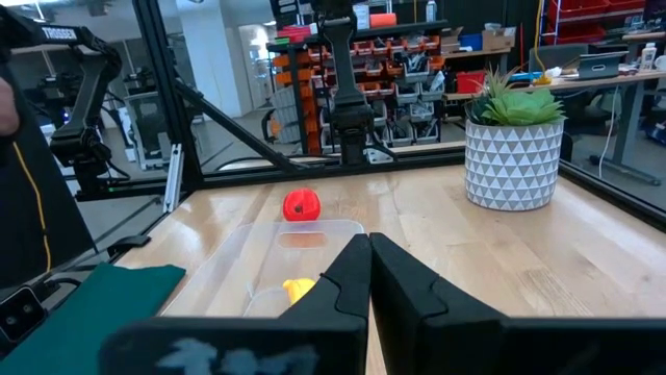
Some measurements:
Tell me how wide the red fruit is. Reply in plain English.
0.056m wide.
I want to know how far the tupperware is from the camera. Reply in plain English.
Close to 0.459m.
What is the true 3D distance from the tupperware at (273, 255) to the red fruit at (300, 204)? Reply in plain English.
0.092m or so.
